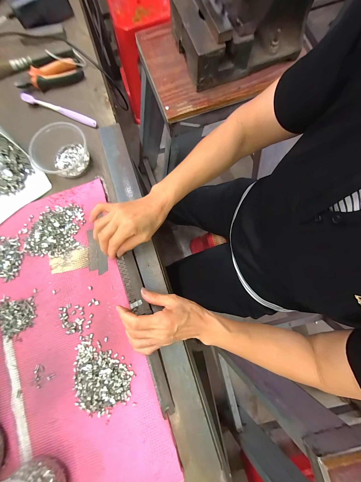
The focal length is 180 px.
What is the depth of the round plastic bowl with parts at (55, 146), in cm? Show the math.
Edges: (28, 152), (89, 152)
Actual size across the view ≈ 12.0 cm
Size in the image = 89 − 28 = 61 px
Distance from the camera = focal length × actual size ÷ size in the image = 180 × 12.0 ÷ 61 = 35.4 cm
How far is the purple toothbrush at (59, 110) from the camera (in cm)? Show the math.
Edges: (20, 95), (97, 124)
Actual size across the view ≈ 18.5 cm
Size in the image = √((97 − 20)² + (124 − 95)²) = 82 px
Distance from the camera = focal length × actual size ÷ size in the image = 180 × 18.5 ÷ 82 = 40.6 cm
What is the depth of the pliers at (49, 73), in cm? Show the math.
Edges: (14, 85), (82, 68)
Actual size across the view ≈ 16.1 cm
Size in the image = √((82 − 14)² + (85 − 68)²) = 70 px
Distance from the camera = focal length × actual size ÷ size in the image = 180 × 16.1 ÷ 70 = 41.4 cm
